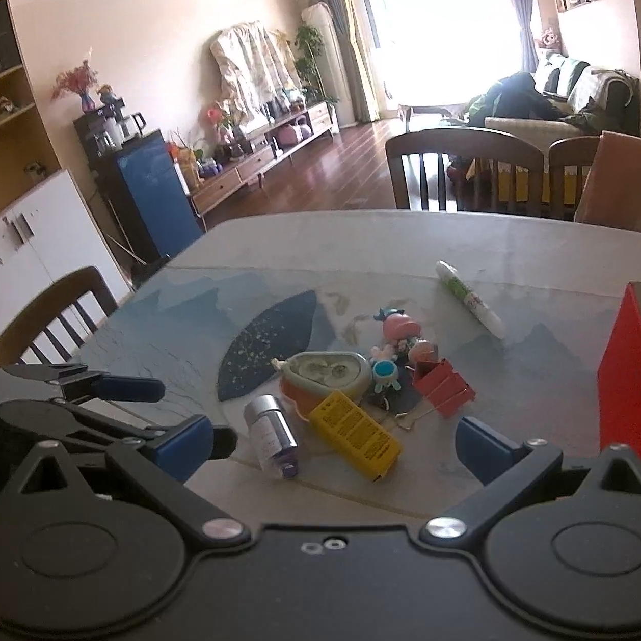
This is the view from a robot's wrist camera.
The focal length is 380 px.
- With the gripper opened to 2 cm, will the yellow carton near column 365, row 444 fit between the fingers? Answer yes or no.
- No.
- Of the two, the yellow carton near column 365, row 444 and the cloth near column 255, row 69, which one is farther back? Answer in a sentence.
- Comparing how far the yellow carton near column 365, row 444 and the cloth near column 255, row 69 are from the camera, the farther is the cloth.
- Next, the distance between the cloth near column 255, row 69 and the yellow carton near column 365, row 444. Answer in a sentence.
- A string stretched from the cloth near column 255, row 69 to the yellow carton near column 365, row 444 would measure 382.1 cm.
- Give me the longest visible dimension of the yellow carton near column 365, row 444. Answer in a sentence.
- Along its longest axis, the yellow carton near column 365, row 444 measures 7.0 cm.
